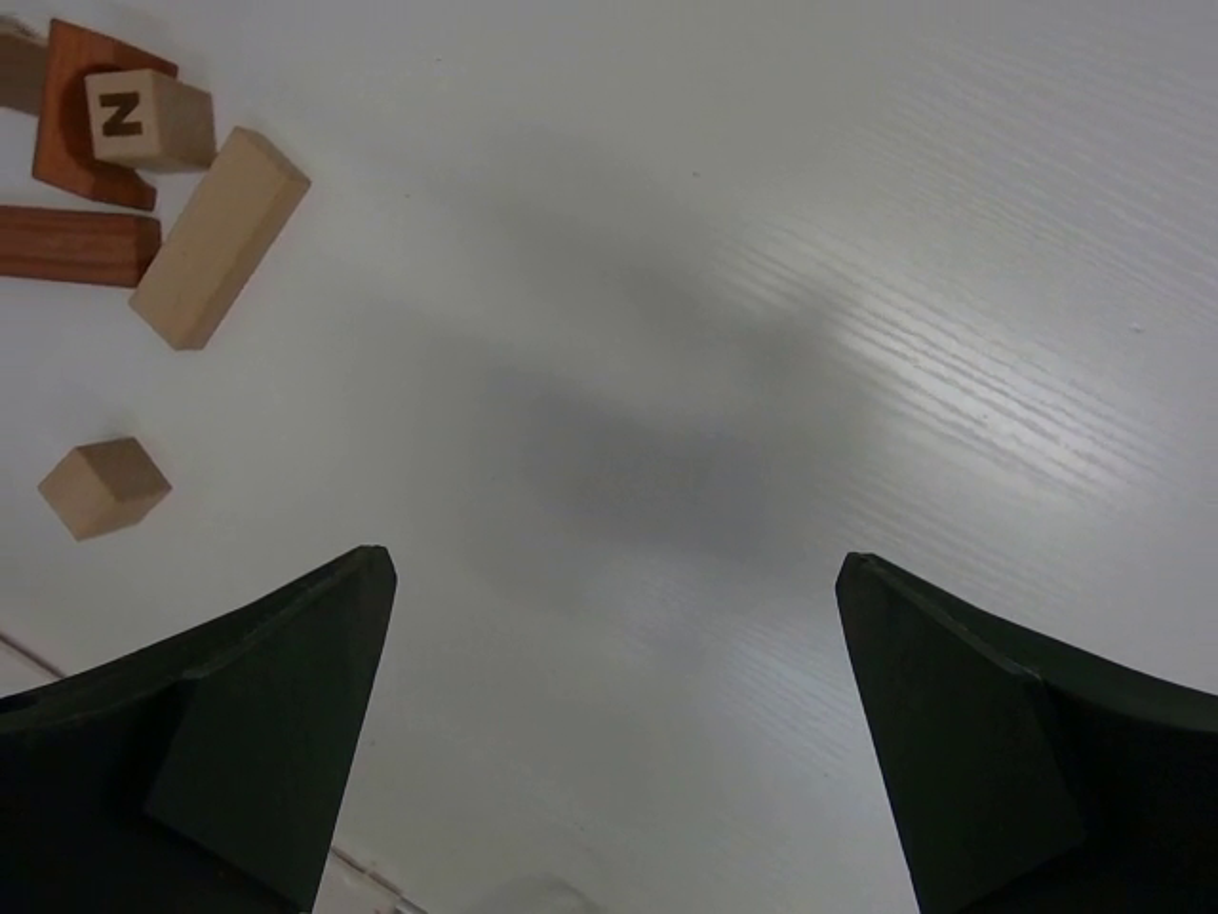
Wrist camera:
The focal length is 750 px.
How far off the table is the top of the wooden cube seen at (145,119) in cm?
2.9 centimetres
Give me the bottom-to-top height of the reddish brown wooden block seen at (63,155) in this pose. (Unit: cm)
2.9 centimetres
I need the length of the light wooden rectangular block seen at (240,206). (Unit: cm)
8.9 centimetres
